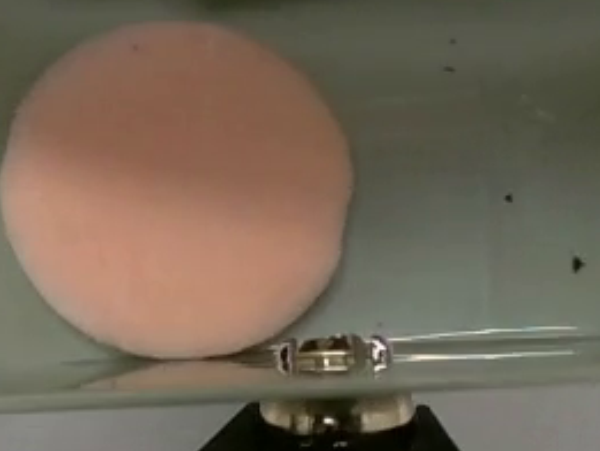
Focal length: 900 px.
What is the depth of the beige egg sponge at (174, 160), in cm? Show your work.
Physical size ≈ 6.0 cm
Opposite edges: (174, 24), (174, 357)
Size in the image = 357 - 24 = 333 px
Distance from the camera = focal length · physical size / size in the image = 900 · 6.0 / 333 = 16.2 cm
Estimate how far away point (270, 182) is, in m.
0.162
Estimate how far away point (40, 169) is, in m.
0.156
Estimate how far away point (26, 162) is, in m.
0.156
